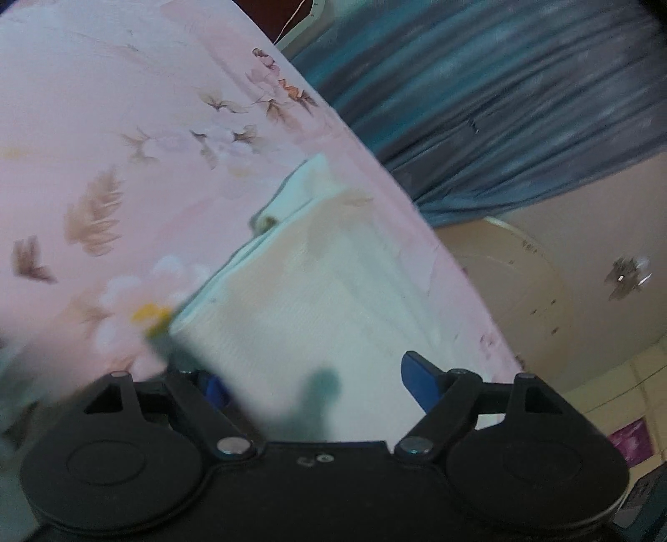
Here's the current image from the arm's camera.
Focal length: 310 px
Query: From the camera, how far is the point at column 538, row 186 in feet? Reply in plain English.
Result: From the viewpoint of this photo, the point at column 538, row 186 is 4.3 feet away.
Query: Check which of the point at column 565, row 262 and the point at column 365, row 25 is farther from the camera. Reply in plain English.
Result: Given the point at column 565, row 262 and the point at column 365, row 25, the farther one from the lens is the point at column 565, row 262.
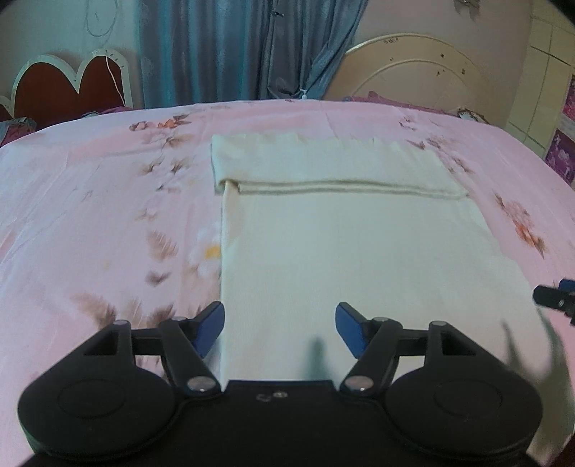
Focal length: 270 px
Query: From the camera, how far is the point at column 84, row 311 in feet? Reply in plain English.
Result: From the viewpoint of this photo, the point at column 84, row 311 is 0.6 feet away.
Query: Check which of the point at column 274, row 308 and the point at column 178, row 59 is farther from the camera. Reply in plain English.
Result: Given the point at column 274, row 308 and the point at column 178, row 59, the farther one from the lens is the point at column 178, row 59.
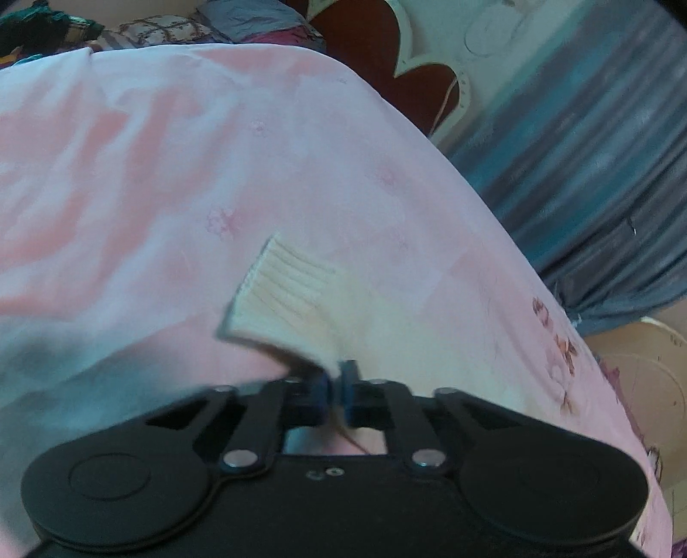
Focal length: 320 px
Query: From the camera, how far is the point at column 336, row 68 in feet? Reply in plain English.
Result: From the viewpoint of this photo, the point at column 336, row 68 is 1.0 feet away.
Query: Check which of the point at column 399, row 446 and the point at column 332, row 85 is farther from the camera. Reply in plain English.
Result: Given the point at column 399, row 446 and the point at column 332, row 85, the farther one from the lens is the point at column 332, row 85.
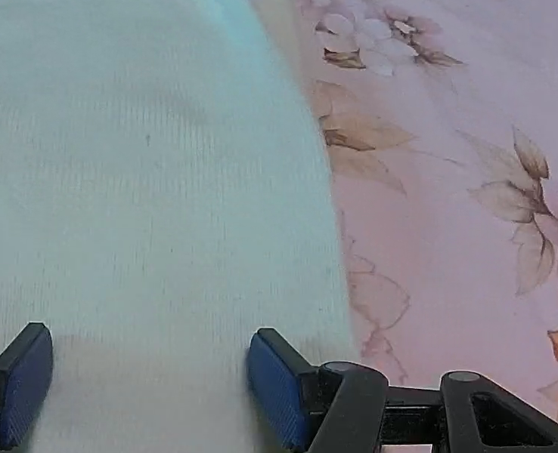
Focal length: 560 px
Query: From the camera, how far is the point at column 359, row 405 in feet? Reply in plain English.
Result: From the viewpoint of this photo, the point at column 359, row 405 is 0.3 feet away.
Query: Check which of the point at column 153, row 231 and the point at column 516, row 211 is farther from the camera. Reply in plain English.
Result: Given the point at column 153, row 231 and the point at column 516, row 211, the farther one from the lens is the point at column 516, row 211.
